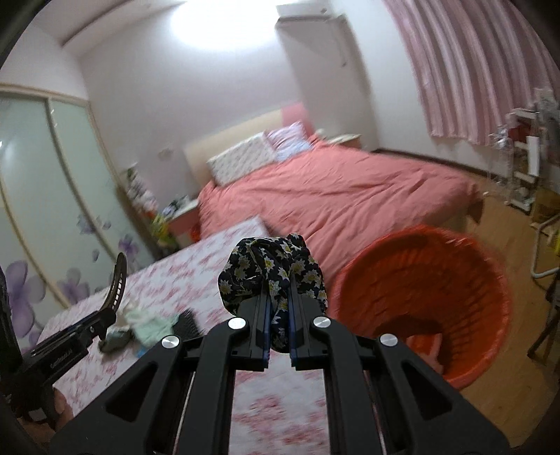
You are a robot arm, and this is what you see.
[request] For the log: distance between the spot at (211, 121) and the spot at (305, 79)?
Options: 19.0 feet | 8.8 feet | 1.9 feet | 4.1 feet
[reply] 4.1 feet
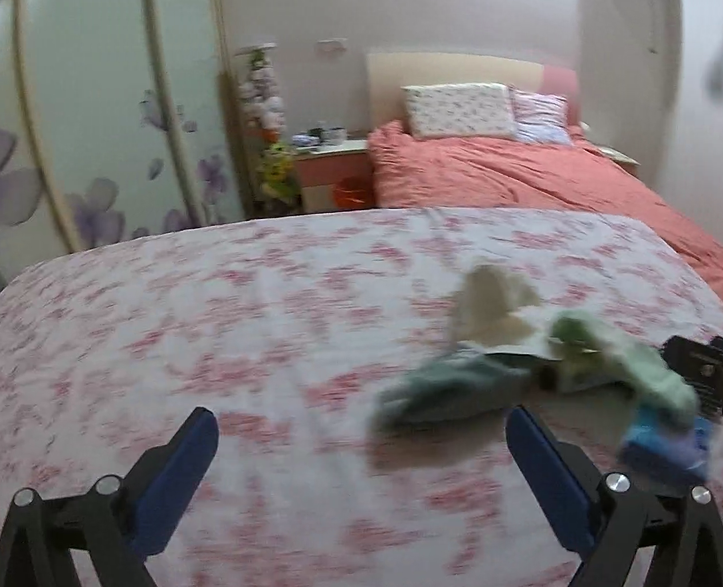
[request] For the log: distance between the spot at (182, 208) and the spot at (140, 185)?
Options: 1.8 feet | 0.7 feet | 1.1 feet
[reply] 1.1 feet
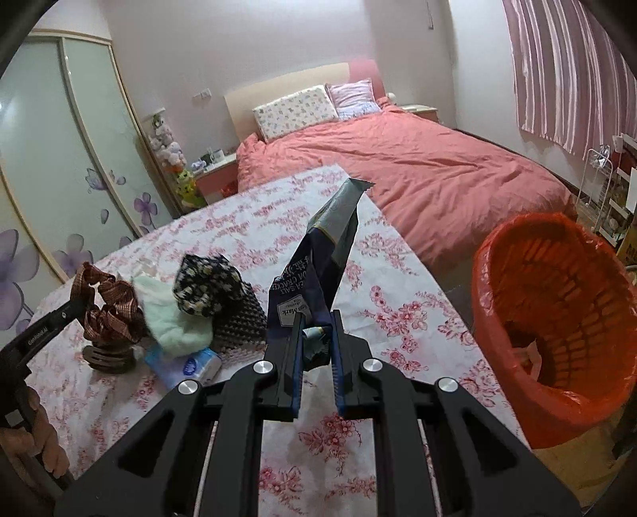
[request] For the log: distance between the spot at (178, 216) and the spot at (170, 154)?
Options: 1.1 feet | 0.6 feet | 2.2 feet
[reply] 2.2 feet
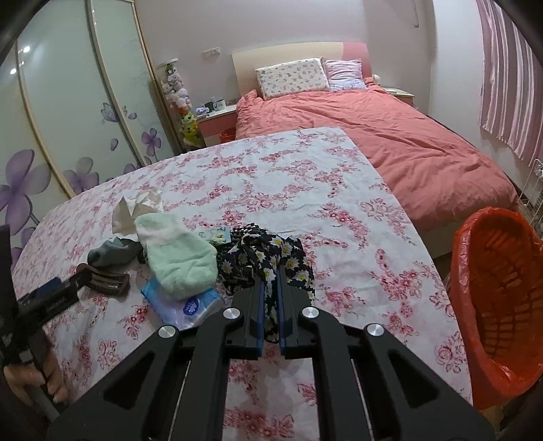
[request] For the log: distance between the spot at (209, 202) and the spot at (175, 62)?
Options: 7.3 feet | 4.4 feet | 2.7 feet | 1.6 feet
[reply] 7.3 feet
